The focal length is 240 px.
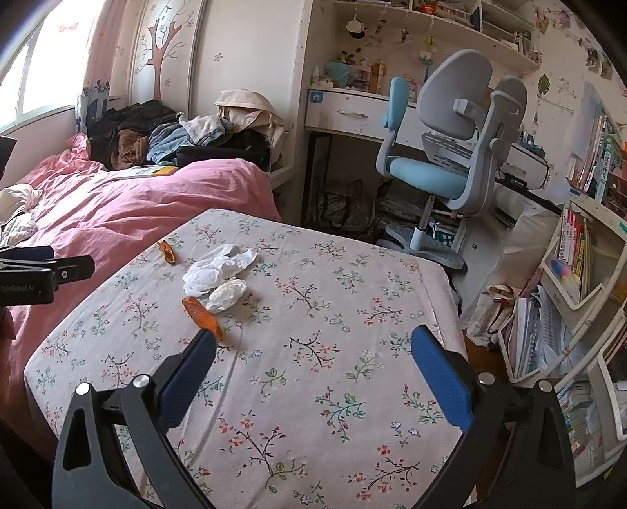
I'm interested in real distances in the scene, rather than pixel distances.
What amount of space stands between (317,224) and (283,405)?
124.2 centimetres

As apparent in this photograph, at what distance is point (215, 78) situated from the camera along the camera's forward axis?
0.889 m

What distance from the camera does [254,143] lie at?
0.860 m

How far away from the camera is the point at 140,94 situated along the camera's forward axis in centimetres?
96.6

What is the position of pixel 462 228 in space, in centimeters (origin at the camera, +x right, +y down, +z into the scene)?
(73.5, -17.2, 102.1)

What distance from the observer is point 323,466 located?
0.139 metres

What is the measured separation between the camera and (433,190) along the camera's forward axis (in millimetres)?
621

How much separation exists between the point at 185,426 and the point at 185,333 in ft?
0.362

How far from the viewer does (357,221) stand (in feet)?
4.470

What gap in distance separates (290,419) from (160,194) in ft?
1.622

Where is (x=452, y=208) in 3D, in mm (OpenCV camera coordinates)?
(406, -161, 610)

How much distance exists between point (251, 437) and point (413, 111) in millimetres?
1129

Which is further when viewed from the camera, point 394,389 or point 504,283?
point 504,283

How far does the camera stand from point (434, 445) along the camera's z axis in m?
0.149

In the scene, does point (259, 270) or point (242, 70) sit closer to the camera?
point (259, 270)

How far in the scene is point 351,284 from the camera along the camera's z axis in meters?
0.339

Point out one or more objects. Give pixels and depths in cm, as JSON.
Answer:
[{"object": "tissues", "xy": [217, 270], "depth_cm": 30.3}]

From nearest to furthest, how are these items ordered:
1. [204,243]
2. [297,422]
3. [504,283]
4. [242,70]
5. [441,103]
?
1. [297,422]
2. [204,243]
3. [441,103]
4. [504,283]
5. [242,70]
